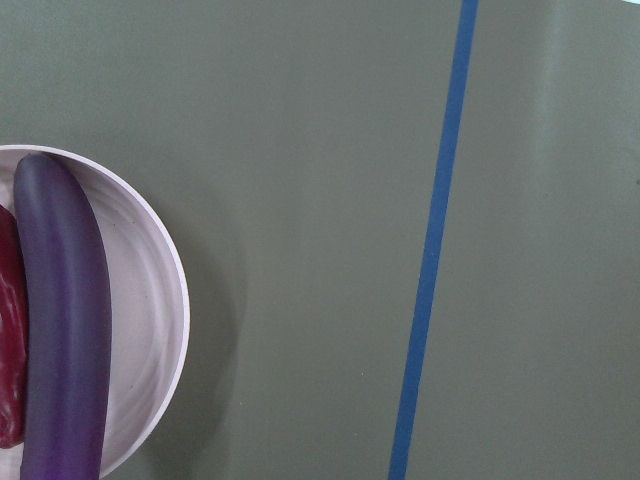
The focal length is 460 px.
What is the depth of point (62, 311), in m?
0.238
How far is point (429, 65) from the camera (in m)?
0.292
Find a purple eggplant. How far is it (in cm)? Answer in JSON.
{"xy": [61, 240], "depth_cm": 24.5}
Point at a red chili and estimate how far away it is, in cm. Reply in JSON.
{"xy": [12, 269], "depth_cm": 25.0}
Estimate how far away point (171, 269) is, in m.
0.265
